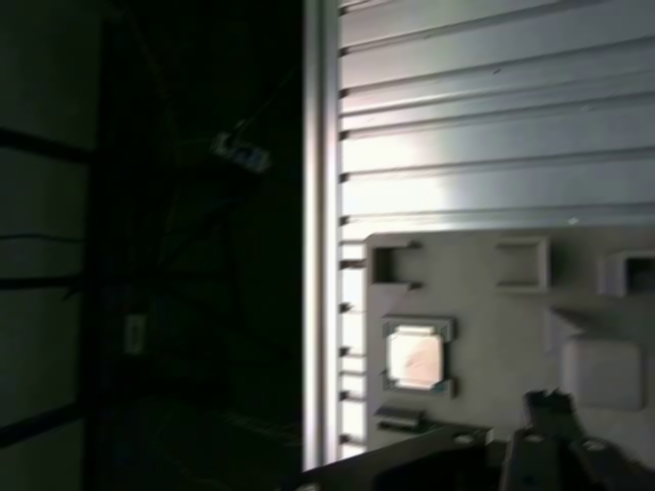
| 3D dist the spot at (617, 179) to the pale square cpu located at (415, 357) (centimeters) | 17.6 |
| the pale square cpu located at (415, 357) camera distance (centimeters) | 29.3 |
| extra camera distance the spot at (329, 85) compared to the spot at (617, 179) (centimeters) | 9.0 |
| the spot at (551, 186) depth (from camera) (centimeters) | 26.9 |
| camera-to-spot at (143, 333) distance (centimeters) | 144.6 |
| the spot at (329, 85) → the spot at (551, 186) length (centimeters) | 19.3 |
